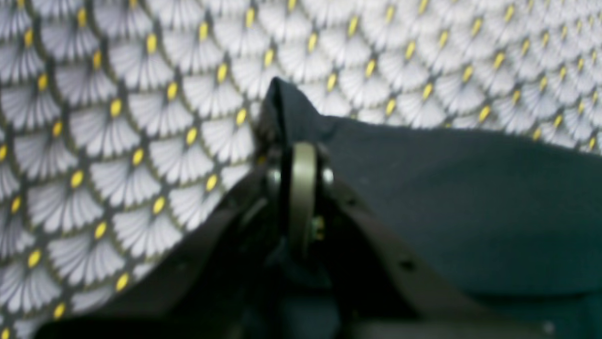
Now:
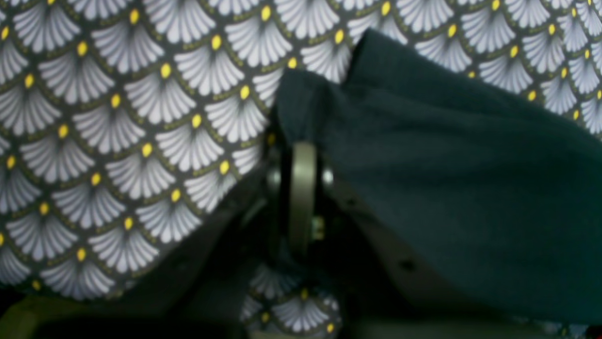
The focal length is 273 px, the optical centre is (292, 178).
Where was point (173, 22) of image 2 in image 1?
[14, 292]
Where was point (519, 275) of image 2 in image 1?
out of view
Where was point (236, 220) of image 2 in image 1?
on the gripper
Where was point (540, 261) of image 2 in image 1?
out of view
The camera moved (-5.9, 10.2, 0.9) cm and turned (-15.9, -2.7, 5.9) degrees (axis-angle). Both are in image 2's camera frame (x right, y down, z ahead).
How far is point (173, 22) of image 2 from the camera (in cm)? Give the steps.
In image 1: (14, 292)
Lens distortion: small
Without the rotation = (14, 292) rotated by (15.9, 2.7, -5.9) degrees = (67, 231)
Parallax in y = 231 − 22 = 209 px
Pixels from centre = 231 − 178 = 53 px
Depth = (focal length × move down − pixels from centre × move ahead) ÷ parallax = (273 × 10.2 − 53 × 0.9) ÷ 209 = (2784.6 − 47.7) ÷ 209 = 2736.9 ÷ 209 = 13.1 cm
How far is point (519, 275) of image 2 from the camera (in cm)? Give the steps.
In image 1: out of view, so can't triangulate
Estimated depth ≈ 15.4 cm
